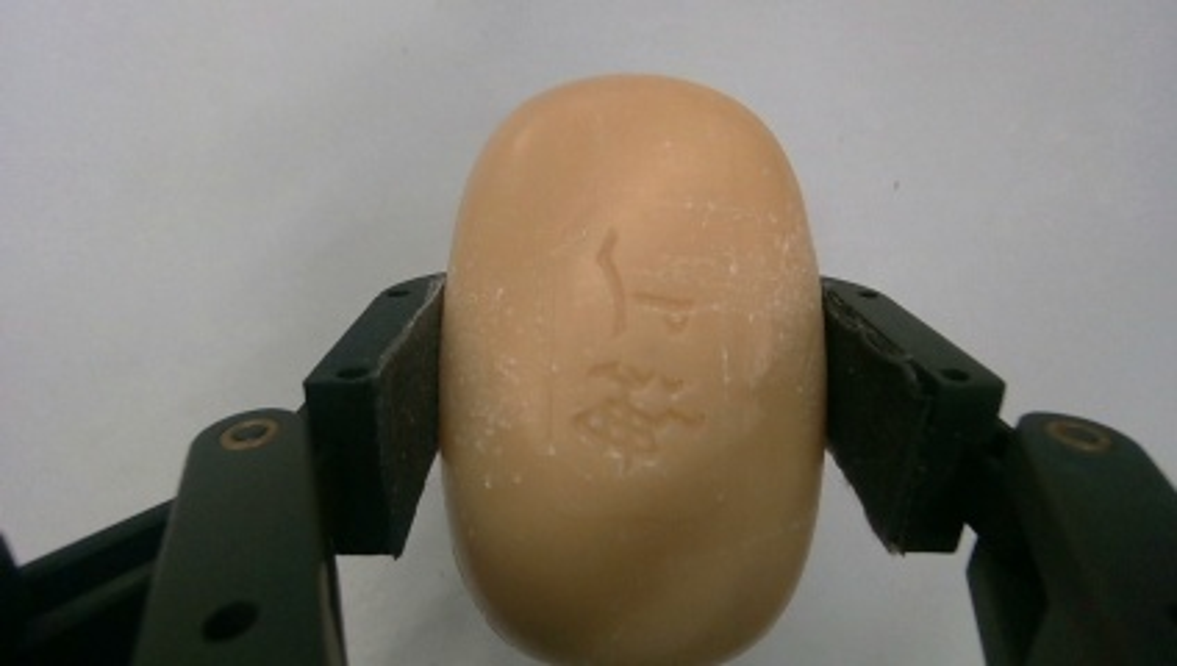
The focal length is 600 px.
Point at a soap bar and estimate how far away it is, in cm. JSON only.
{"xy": [634, 353], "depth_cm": 7.4}
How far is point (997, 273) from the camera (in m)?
0.161
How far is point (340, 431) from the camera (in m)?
0.070
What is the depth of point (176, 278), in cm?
15.7
